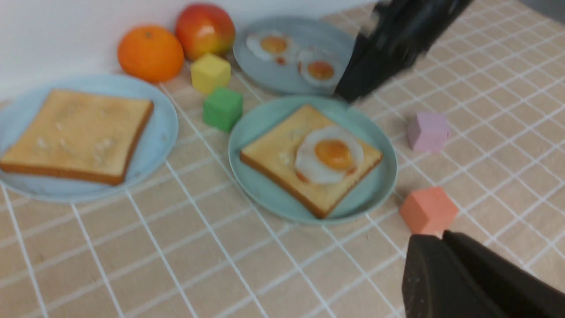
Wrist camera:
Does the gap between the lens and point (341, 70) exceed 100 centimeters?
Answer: No
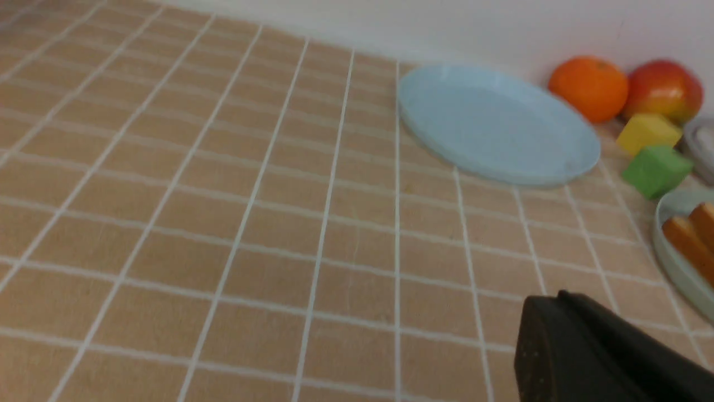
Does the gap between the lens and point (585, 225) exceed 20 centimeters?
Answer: Yes
